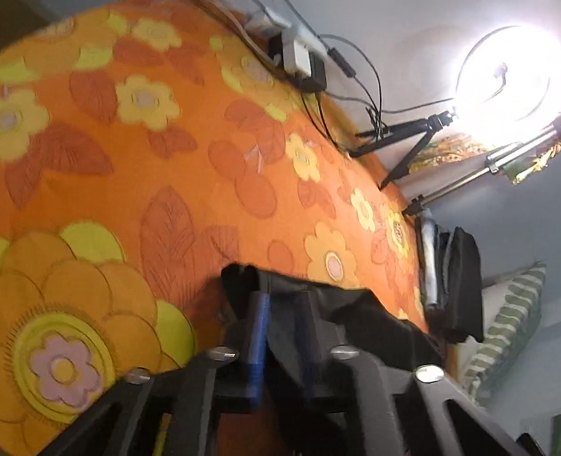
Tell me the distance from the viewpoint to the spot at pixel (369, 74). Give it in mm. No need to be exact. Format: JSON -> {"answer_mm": 468}
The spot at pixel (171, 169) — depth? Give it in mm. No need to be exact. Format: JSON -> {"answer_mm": 201}
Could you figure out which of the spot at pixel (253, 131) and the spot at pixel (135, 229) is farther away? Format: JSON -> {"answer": "spot at pixel (253, 131)"}
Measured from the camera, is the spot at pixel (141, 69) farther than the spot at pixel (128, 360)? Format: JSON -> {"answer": true}
